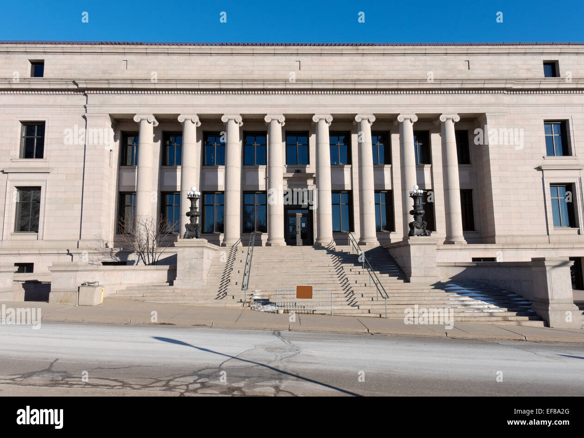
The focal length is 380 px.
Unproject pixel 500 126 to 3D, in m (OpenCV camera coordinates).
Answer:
(15.01, -6.67, 27.15)

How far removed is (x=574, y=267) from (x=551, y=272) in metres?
15.7

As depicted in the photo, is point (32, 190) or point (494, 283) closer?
point (494, 283)

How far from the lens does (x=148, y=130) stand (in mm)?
26916

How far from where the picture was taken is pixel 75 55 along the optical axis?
2785 cm

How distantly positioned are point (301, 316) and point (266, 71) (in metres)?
20.4

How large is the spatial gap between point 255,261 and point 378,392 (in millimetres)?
16611

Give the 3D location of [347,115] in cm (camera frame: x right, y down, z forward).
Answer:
(409, -754, 2757)

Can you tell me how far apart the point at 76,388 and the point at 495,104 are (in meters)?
30.1

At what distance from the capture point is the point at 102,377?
6.10m

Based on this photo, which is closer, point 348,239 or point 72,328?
point 72,328

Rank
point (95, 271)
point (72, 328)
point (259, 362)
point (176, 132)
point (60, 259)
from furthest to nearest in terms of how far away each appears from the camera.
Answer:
point (176, 132), point (60, 259), point (95, 271), point (72, 328), point (259, 362)

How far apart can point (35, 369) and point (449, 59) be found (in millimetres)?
31067

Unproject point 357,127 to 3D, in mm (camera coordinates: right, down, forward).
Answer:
(5002, -6948, 28753)

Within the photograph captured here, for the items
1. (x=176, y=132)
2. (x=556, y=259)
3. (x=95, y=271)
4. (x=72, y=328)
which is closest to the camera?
(x=72, y=328)

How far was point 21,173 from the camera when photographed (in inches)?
1026

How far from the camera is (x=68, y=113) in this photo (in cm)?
2677

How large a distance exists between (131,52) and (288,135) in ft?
42.9

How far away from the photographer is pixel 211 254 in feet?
70.7

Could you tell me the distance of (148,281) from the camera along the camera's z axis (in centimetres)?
1985

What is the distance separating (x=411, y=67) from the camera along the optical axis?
93.4 feet

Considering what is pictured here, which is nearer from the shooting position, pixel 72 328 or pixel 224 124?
pixel 72 328

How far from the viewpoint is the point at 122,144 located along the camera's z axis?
28986 mm
